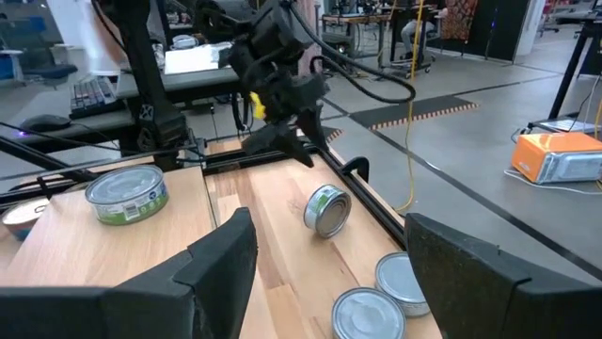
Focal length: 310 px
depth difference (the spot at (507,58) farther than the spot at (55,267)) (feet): 16.1
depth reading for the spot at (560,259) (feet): 5.1
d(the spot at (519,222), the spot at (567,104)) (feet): 7.2
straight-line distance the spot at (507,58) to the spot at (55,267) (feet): 21.3
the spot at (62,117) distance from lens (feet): 3.2
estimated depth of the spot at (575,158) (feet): 6.5
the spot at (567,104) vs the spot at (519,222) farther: spot at (567,104)
